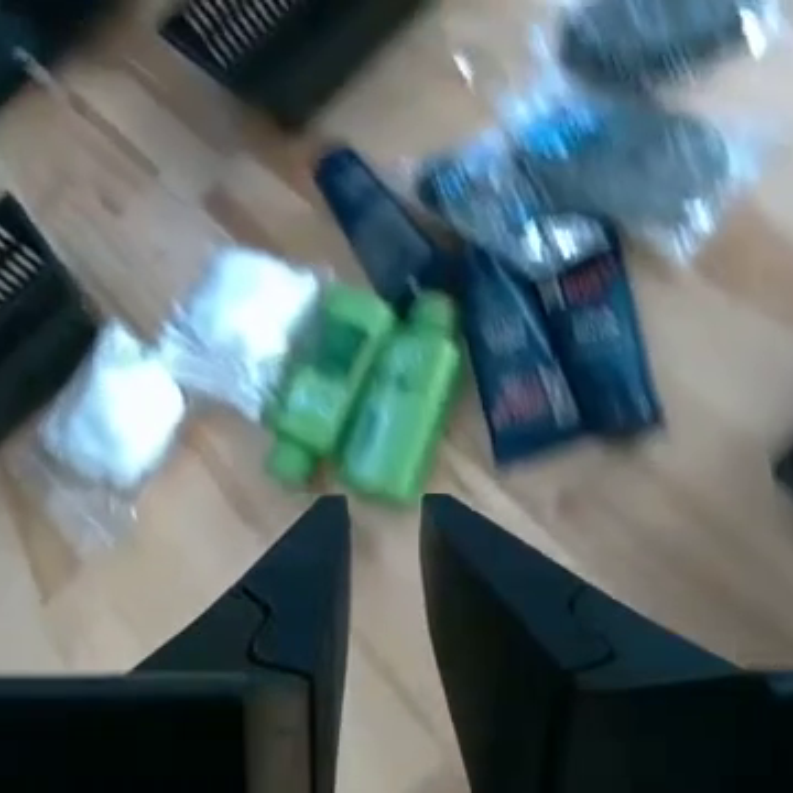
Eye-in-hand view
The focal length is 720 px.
From the viewpoint of someone looking out from the camera, is the white packets at (168, 377) on their left or right?
A: right
B: left
=> B
Suppose a calibration error shifted a marker from the green bottles at (373, 402) to the white packets at (168, 377). In which direction is the shift, right or left?
A: left
B: right
=> A
